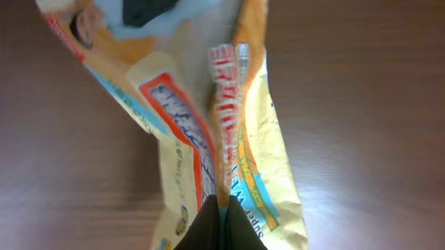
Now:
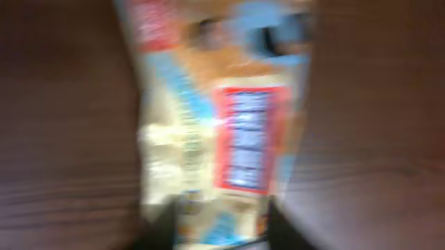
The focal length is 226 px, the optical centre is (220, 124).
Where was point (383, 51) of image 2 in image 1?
[303, 59]
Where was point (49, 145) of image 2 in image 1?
out of view
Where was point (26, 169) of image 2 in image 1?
out of view
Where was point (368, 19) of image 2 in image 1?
[274, 22]
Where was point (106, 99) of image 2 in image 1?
out of view
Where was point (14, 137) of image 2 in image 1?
out of view
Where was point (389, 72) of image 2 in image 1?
[315, 85]
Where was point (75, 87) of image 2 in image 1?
out of view
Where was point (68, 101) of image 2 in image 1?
out of view
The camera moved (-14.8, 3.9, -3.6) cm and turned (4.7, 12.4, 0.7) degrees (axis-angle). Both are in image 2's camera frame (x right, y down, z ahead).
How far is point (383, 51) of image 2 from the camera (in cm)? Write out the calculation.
In image 1: (303, 59)
Lens distortion: small
Corrected for the turn = (303, 59) rotated by (-4.7, -12.4, -0.7) degrees = (249, 81)
Disparity in x = 249 - 383 = -134 px
Pixels from centre = 249 - 220 = 29 px
Depth = (focal length * move right - pixels from centre * move ahead) / disparity = (226 * (-14.8) - 29 * (-3.6)) / (-134) = (-3344.8 - (-104.4)) / (-134) = -3240.4 / (-134) = 24.2 cm
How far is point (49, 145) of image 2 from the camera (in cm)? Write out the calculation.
In image 1: out of view, so can't triangulate
Depth: about 15.9 cm
